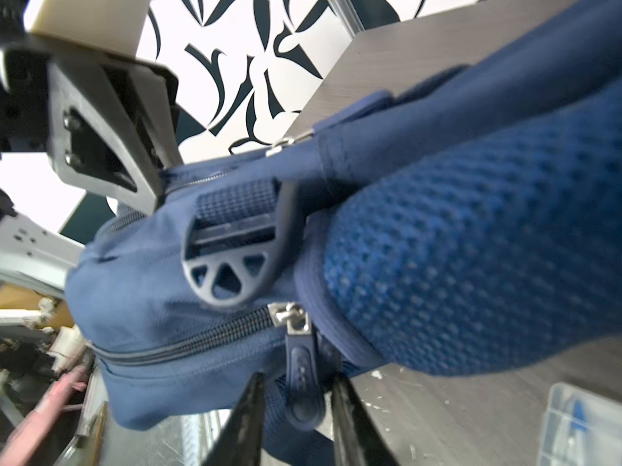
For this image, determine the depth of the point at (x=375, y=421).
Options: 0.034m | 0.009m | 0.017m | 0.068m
0.068m

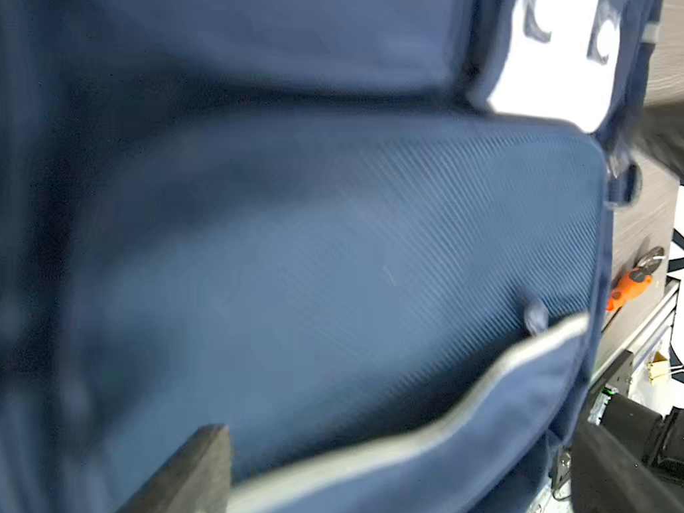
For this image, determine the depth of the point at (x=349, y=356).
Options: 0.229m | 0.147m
0.147m

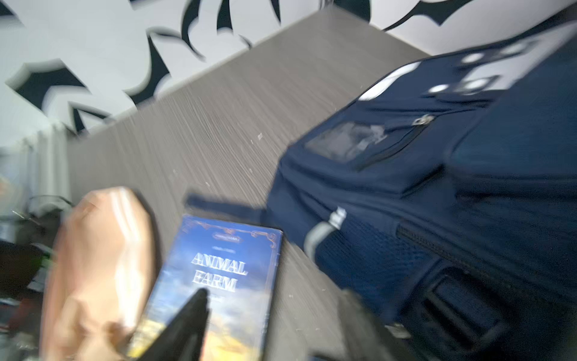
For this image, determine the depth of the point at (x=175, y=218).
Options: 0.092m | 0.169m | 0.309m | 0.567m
0.309m

